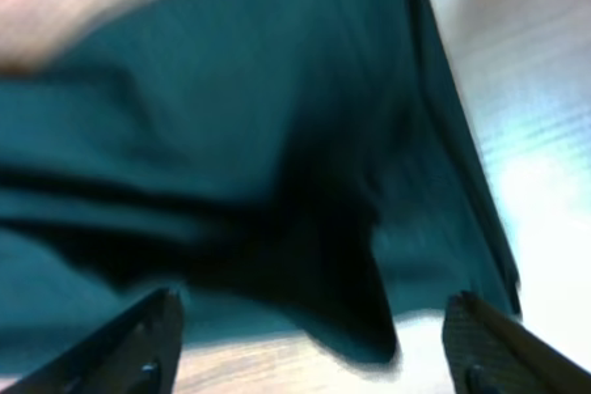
Q1. which direction should the robot hand go, and how much, to face the garment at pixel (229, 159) straight on
Use metres.
A1. left 0.033m / up 0.000m

Q2. Tool tip moves 0.06m along its heading. Still short of the garment afterwards?
A2. yes

